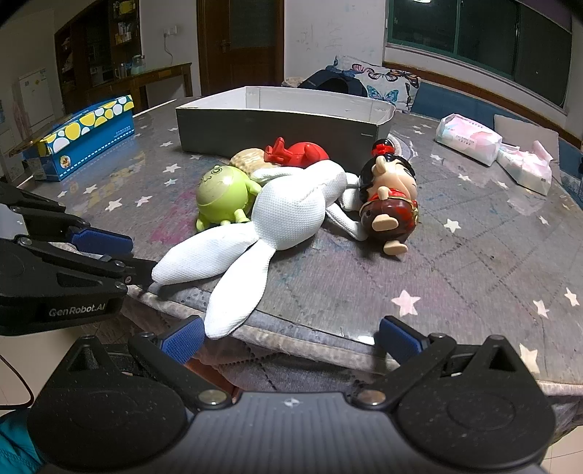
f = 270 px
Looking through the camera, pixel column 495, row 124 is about 1.330 meters away.
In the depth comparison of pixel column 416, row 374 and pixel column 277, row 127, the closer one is pixel column 416, row 374.
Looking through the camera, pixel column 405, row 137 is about 0.445 meters away.
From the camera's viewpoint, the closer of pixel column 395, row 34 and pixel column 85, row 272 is pixel column 85, row 272.
